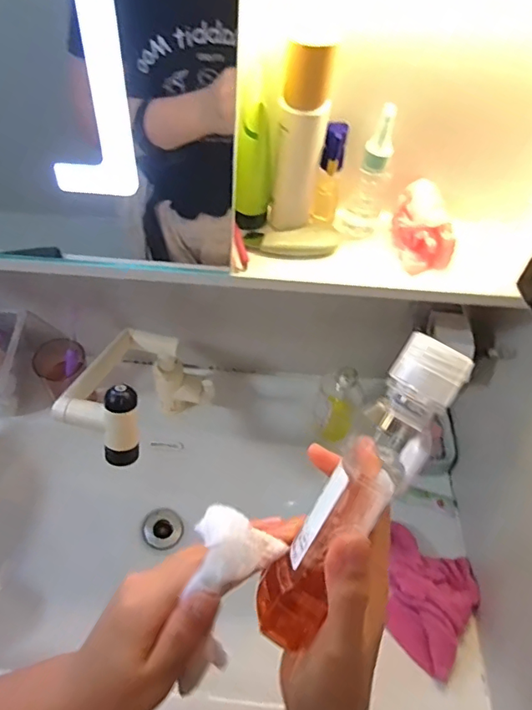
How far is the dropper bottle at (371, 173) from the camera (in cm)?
49.0
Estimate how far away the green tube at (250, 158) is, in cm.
47.5
